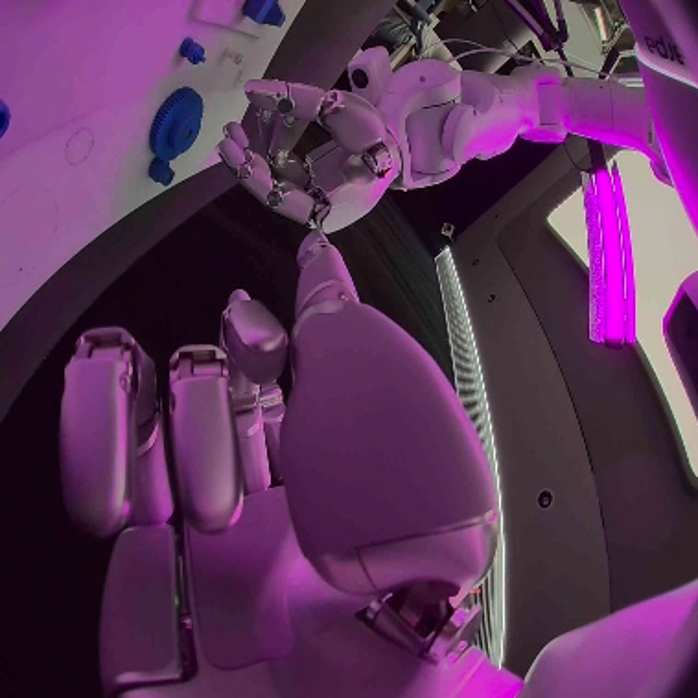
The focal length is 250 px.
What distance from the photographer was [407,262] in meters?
2.084

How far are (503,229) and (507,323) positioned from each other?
985mm

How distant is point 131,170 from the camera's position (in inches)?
5.57

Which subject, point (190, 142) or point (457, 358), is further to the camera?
point (457, 358)

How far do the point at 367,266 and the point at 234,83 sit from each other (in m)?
1.279

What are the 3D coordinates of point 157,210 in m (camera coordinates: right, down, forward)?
(-0.247, -0.147, 0.241)

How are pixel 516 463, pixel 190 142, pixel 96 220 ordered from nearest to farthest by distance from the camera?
pixel 96 220 < pixel 190 142 < pixel 516 463

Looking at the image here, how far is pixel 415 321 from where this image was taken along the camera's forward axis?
1799 mm

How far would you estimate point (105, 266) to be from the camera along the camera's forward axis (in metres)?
0.186

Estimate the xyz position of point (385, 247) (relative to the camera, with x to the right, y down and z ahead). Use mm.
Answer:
(282, -596, 1779)

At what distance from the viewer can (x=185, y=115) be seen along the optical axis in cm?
14.6

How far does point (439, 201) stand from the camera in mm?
2563

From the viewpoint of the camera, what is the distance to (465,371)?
6.979ft

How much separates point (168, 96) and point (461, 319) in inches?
103.61

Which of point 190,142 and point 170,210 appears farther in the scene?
point 170,210

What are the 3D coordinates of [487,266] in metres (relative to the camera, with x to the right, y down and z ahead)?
(1.480, -0.678, 2.384)

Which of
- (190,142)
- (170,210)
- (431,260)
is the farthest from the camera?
(431,260)

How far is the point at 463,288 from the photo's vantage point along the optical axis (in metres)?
2.541

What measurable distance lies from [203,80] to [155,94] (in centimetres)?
5.9

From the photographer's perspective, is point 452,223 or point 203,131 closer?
point 203,131

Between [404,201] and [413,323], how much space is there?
1.422 metres

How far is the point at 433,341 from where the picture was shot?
200.8cm

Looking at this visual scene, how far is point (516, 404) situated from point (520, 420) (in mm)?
113
